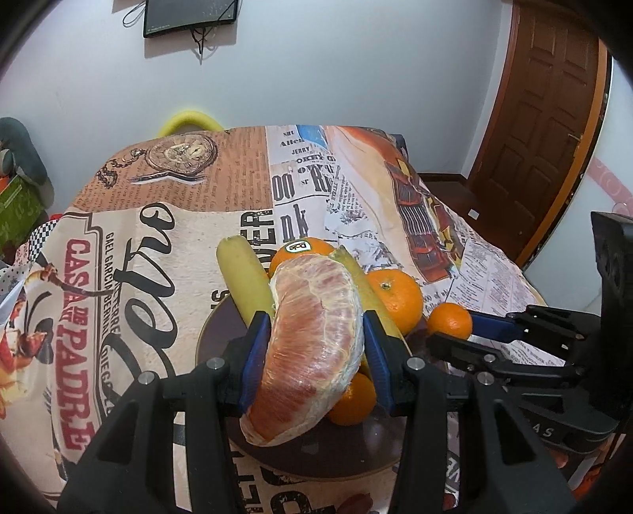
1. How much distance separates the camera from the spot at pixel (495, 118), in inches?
50.9
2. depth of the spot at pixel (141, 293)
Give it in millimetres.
184
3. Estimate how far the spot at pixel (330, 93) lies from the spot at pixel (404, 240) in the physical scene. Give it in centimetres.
108.8
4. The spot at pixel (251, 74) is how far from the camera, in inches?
32.9
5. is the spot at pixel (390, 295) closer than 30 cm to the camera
Yes.
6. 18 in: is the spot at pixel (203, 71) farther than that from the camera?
Yes.
